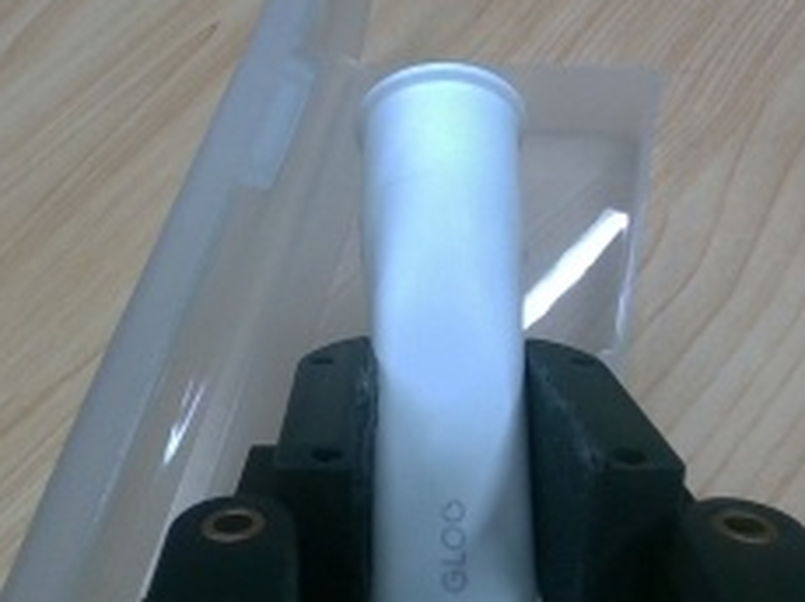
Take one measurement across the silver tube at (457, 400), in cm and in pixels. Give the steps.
Real span ≈ 1.8 cm
Edges: (379, 401), (522, 400)
Span in the image = √((522 - 379)² + (401 - 400)²) = 143 px
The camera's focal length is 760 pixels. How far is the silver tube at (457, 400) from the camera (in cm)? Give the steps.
Depth = focal length × real span / span in the image = 760 × 1.8 / 143 = 9.6 cm
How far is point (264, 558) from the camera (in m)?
0.069
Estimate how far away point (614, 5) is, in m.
0.208
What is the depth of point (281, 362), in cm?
17.2
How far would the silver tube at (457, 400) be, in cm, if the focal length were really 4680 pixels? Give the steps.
Depth = focal length × real span / span in the image = 4680 × 1.8 / 143 = 58.9 cm
